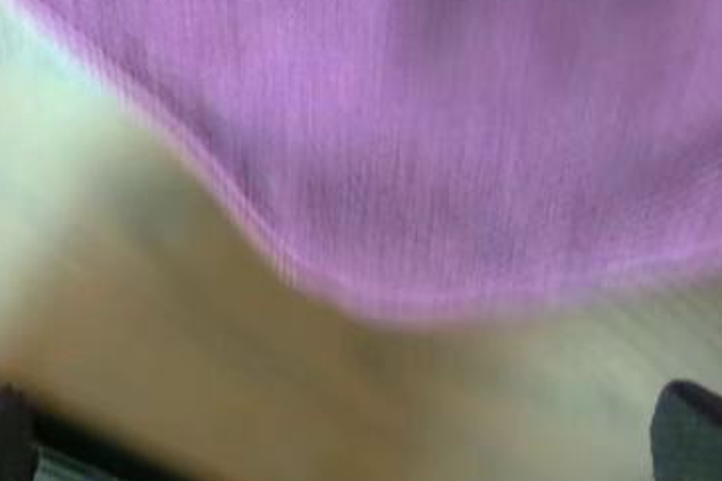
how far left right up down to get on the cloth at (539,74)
right by 4.7 cm / up by 3.6 cm
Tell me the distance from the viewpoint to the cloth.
14.7 cm
